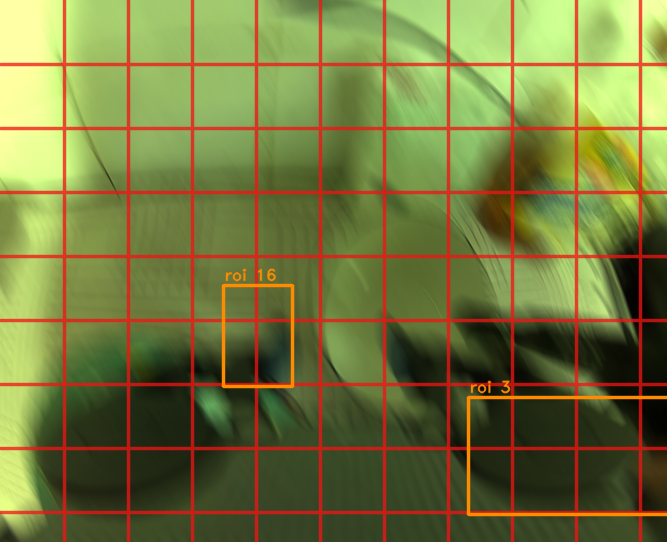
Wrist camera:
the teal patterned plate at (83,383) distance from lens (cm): 12.9
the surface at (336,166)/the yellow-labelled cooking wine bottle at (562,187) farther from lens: surface at (336,166)
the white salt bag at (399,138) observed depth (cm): 17.9
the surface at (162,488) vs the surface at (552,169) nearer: surface at (162,488)
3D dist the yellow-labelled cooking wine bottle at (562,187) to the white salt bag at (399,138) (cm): 14.0
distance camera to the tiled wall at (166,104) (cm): 17.7
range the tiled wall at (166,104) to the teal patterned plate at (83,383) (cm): 19.1
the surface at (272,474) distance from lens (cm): 4.6
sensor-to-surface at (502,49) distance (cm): 15.8
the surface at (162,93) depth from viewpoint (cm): 16.7
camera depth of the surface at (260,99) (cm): 19.2
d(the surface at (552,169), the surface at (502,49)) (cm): 10.0
